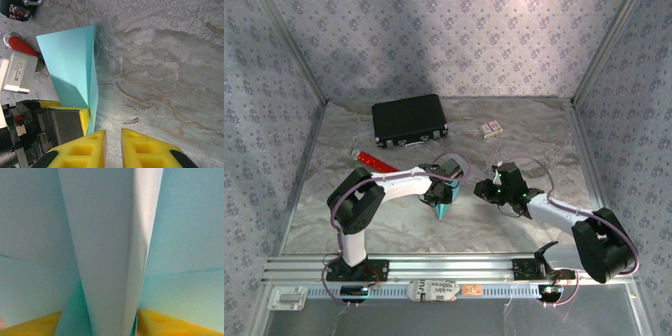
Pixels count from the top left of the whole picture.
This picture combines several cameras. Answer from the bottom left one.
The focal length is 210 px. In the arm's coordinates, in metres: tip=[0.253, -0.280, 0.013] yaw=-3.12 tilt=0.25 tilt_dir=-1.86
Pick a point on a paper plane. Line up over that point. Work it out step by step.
Paper plane: at (107, 223)
Going straight down, the gripper lands at: (101, 321)
Error right in the image ≈ 0.002 m
Error up in the image ≈ 0.046 m
Image right, in the arm's axes = (cos(yaw), sin(yaw)) = (cos(-3.12), sin(-3.12)) = (-1.000, -0.022)
Image up, in the arm's axes = (-sin(yaw), cos(yaw)) = (0.022, -1.000)
Move = error right × image right + error up × image up = 0.002 × (-1.000, -0.022) + 0.046 × (0.022, -1.000) = (-0.001, -0.046) m
Target = tip + move = (0.253, -0.280) + (-0.001, -0.046) = (0.252, -0.326) m
Length of the move = √((-0.001)² + (-0.046)²) = 0.046 m
Lined up to begin with (within 0.02 m)? 0.046 ≥ 0.02, so no
